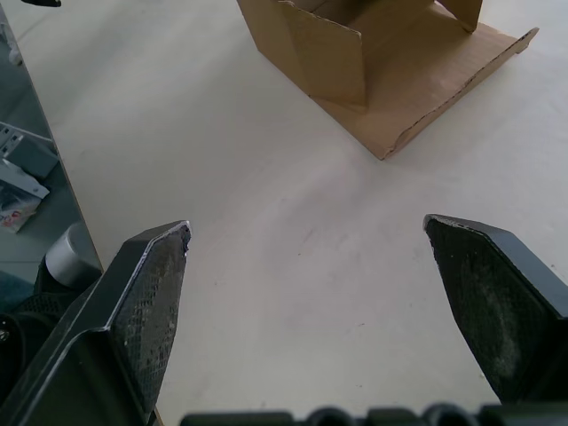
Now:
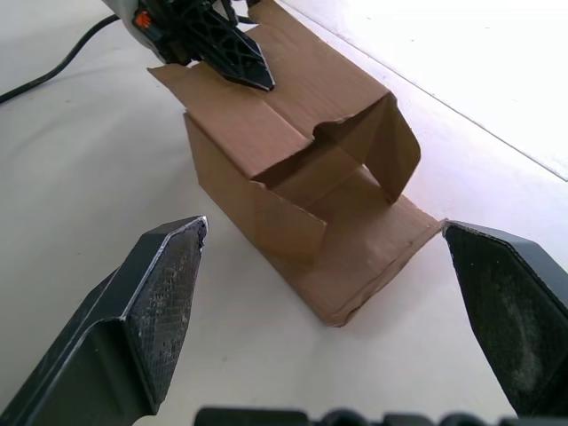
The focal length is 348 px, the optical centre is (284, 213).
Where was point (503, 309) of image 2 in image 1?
on the gripper
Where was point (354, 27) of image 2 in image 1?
out of view
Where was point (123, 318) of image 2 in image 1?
on the gripper
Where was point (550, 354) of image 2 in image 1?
on the gripper
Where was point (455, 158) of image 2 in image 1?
out of view
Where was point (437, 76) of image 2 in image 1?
out of view
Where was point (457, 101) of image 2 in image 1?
out of view
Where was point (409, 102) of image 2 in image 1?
out of view
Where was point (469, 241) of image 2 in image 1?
on the gripper
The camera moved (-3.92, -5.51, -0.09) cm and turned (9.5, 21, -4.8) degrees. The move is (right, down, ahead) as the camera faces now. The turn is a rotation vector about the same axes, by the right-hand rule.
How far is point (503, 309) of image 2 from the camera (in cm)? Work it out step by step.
Match in image 1: it moves with the camera, so can't triangulate
Estimated depth: about 7.3 cm
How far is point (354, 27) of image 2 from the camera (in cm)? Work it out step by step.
Match in image 1: out of view, so can't triangulate
Estimated depth: about 36.4 cm
